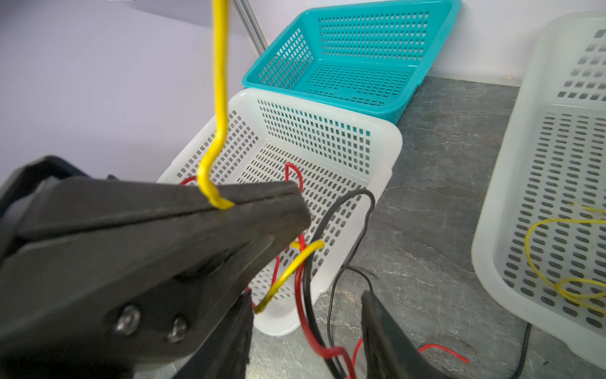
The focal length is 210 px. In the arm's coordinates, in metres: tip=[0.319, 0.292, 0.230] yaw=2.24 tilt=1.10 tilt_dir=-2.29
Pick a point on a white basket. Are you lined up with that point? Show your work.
White basket: pixel (344, 146)
Where the gripper would land if lowered vertically: (305, 303)
Error right in the picture ≈ 0.012 m
Error up in the picture ≈ 0.224 m
Picture right, in the arm's axes = (cos(yaw), sin(yaw)) = (cos(2.24), sin(2.24)) = (-0.620, 0.784)
Picture up, in the arm's axes = (-sin(yaw), cos(yaw)) = (-0.784, -0.620)
Move = error right · picture right + error up · picture up = 0.012 · (-0.620, 0.784) + 0.224 · (-0.784, -0.620) = (-0.183, -0.129) m
Goal = tip + move = (0.319, 0.292) + (-0.183, -0.129) = (0.136, 0.163) m
Length of the move = √((-0.183)² + (-0.129)²) = 0.224 m
Lined up (within 0.02 m)? 0.224 ≥ 0.02, so no
